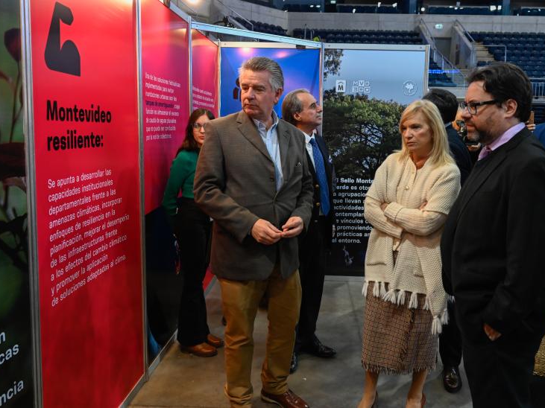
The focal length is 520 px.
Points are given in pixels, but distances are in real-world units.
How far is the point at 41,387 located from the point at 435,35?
18.9m

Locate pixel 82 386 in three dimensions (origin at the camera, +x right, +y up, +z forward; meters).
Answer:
(-0.74, -0.71, 2.01)

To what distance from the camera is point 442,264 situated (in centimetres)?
181

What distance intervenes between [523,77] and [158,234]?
79.9 inches

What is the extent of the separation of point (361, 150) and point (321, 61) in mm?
879

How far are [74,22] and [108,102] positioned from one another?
39 cm

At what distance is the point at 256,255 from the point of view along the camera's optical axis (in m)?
2.26

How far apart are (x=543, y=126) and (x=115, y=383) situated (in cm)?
399

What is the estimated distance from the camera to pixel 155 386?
2.79 meters

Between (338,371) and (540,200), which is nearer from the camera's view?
(540,200)

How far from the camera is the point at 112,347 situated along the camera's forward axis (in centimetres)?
229

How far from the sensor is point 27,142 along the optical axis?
1.56 m

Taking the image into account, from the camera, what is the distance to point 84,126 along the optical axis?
1.95 m

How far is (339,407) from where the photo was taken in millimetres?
2642

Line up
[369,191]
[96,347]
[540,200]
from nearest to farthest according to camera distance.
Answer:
[540,200] < [96,347] < [369,191]

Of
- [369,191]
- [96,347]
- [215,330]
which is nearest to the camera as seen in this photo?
[96,347]

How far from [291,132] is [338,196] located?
2293mm

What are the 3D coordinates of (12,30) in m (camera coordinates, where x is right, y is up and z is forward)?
(-0.74, 0.49, 1.47)

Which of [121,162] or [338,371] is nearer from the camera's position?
[121,162]

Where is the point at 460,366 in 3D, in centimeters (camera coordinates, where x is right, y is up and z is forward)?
(115, -100, 322)

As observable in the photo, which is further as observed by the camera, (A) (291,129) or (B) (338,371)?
(B) (338,371)

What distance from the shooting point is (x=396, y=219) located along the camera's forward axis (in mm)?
2289

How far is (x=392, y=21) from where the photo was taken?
60.4 feet
